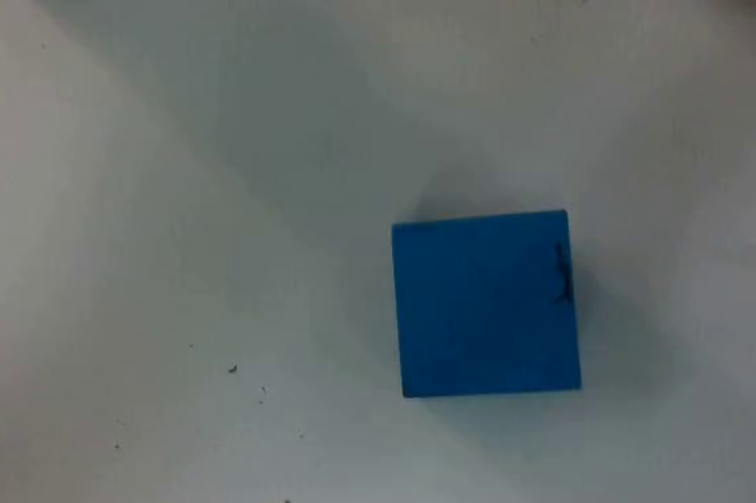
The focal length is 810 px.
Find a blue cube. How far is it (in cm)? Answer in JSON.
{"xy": [486, 317], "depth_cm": 22.5}
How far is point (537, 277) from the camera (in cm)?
22.4
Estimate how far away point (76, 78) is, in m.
0.300
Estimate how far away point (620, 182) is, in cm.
27.0
